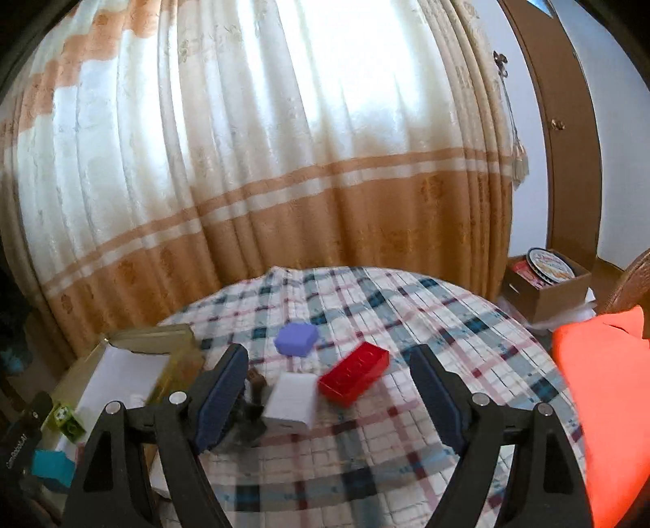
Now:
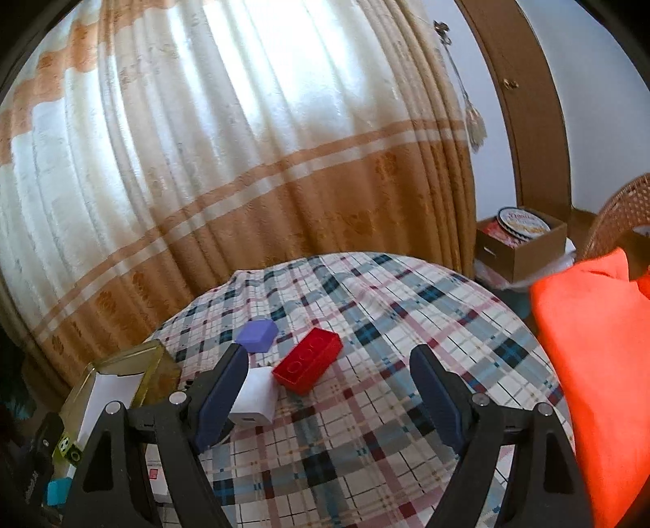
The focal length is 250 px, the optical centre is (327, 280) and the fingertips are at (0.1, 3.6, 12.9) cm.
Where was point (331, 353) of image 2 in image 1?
[379, 369]
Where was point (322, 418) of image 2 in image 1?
[364, 434]
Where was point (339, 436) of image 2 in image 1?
[382, 453]
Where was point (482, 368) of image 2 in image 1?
[519, 401]
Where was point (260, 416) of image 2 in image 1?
[300, 424]
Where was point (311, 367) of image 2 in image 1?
[360, 381]
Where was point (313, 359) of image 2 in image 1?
[363, 373]
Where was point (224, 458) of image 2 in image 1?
[251, 462]
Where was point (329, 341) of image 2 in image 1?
[379, 357]
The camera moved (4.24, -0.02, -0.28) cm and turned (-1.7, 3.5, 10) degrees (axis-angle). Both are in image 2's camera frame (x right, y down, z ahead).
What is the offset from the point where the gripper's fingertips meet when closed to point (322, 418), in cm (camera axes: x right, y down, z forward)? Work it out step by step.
In image 1: (364, 434)
Lens distortion: too large to triangulate
Estimated depth: about 17.3 cm
Right of the camera: about -0.4 cm
Down from the camera: about 10.8 cm
From the fingertips = (right, down, depth) - fingertips = (-0.4, 10.8, 17.3) - (0.1, 3.6, 12.9) = (-0.5, 7.2, 4.4) cm
Between the fingers? no
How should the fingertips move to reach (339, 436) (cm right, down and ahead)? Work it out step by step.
In image 1: (382, 453)
Lens distortion: too large to triangulate
Estimated depth: about 15.4 cm
Right of the camera: about 0.9 cm
Down from the camera: about 11.2 cm
From the fingertips = (right, down, depth) - fingertips = (0.9, 11.2, 15.4) - (0.1, 3.6, 12.9) = (0.8, 7.6, 2.5) cm
Between the fingers? no
